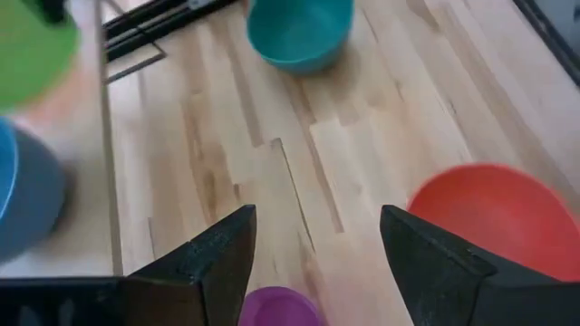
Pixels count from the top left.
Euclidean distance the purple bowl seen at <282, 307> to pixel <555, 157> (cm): 36.5
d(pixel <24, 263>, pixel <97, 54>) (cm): 24.5
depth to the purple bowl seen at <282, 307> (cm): 36.3
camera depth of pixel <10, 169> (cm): 31.2
